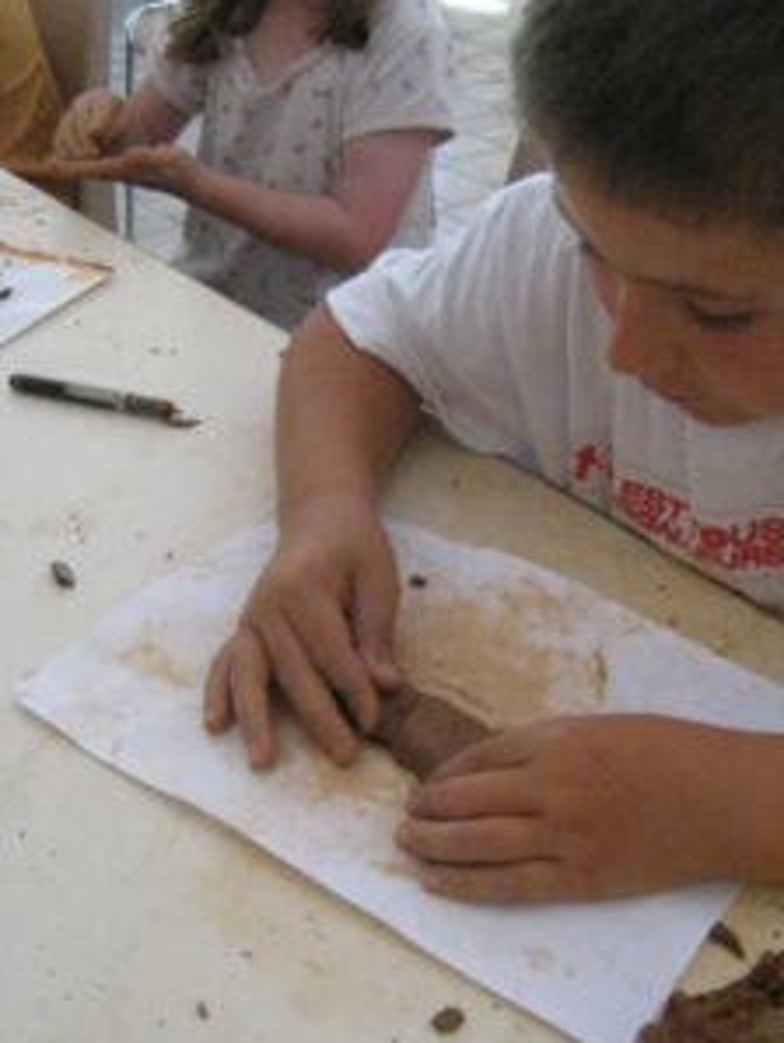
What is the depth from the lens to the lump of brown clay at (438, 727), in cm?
67.1
